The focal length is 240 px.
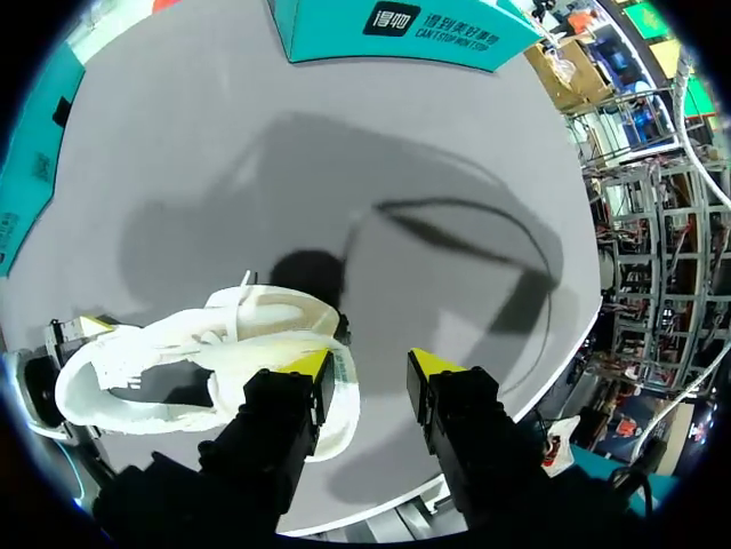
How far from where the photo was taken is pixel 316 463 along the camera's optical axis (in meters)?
0.211

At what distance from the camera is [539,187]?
12.81 inches

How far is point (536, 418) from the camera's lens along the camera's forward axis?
4.735 feet

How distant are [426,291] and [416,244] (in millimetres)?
51

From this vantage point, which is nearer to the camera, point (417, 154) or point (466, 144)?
point (417, 154)

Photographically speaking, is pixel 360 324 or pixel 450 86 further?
pixel 450 86

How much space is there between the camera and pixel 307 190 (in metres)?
0.213

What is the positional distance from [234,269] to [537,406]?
2.392 metres

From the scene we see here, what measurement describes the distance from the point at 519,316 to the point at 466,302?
117mm

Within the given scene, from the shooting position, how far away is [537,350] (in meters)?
0.327

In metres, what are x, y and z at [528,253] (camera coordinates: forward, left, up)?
(0.309, -0.242, 0.016)

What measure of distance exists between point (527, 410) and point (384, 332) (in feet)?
1.243

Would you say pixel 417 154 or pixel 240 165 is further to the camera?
pixel 417 154

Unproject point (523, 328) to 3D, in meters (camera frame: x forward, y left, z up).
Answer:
(0.309, -0.240, -0.100)

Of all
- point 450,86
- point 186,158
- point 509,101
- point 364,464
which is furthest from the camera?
point 509,101

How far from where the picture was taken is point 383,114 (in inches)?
9.25

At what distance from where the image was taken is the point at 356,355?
0.228 meters

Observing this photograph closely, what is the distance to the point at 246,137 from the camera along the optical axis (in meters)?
0.192

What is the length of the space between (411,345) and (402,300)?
5.2 cm

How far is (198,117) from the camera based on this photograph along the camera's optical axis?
173 mm

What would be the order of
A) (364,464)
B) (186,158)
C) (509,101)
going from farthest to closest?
(509,101), (364,464), (186,158)

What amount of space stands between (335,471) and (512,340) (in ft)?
0.999

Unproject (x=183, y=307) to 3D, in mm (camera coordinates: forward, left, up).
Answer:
(176, 173, -40)
